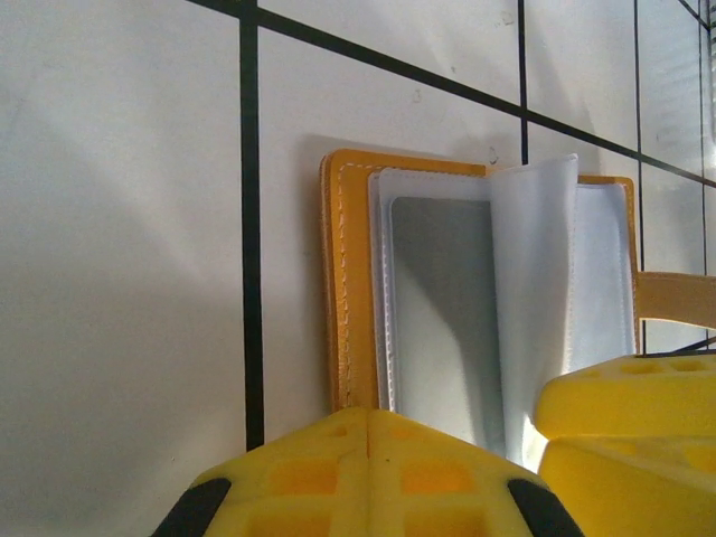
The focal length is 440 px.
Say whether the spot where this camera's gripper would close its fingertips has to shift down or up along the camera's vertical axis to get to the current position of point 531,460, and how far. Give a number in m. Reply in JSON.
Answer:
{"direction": "down", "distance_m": 0.020}

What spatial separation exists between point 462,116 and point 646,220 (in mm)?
140

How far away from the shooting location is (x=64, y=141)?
6.9cm

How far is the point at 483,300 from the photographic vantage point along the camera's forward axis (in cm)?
12.4

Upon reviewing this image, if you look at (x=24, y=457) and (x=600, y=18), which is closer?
(x=24, y=457)

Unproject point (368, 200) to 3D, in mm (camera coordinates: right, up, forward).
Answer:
(3, 15, 96)

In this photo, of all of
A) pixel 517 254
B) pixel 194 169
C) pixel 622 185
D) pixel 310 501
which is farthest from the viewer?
pixel 622 185

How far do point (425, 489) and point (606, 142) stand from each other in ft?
0.589

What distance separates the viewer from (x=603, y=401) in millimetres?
118

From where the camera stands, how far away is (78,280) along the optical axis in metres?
0.070

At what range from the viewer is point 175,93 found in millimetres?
80

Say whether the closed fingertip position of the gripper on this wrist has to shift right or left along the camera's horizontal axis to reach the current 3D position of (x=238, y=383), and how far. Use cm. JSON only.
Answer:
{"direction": "left", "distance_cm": 2.4}

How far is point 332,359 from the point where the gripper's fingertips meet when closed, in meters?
0.017

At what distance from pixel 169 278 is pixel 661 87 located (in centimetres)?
26.5

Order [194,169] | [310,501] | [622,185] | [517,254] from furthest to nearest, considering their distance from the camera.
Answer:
[622,185], [517,254], [194,169], [310,501]

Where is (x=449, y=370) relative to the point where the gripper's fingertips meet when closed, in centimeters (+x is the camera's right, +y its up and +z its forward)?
(2.2, 0.9, 1.9)

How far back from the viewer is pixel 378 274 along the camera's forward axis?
0.320 feet

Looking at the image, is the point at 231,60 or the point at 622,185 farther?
the point at 622,185

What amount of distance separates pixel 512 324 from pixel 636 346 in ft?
0.313

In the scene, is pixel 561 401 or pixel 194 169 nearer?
pixel 194 169

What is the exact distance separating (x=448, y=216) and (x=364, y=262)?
0.030 meters

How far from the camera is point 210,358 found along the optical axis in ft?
0.272

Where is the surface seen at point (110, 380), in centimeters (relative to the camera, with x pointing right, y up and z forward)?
(-4.1, -1.8, 7.3)

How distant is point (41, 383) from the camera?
0.220 feet

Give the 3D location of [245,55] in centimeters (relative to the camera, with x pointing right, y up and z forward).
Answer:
(-2.2, 4.3, 8.8)

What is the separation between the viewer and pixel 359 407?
0.292 feet
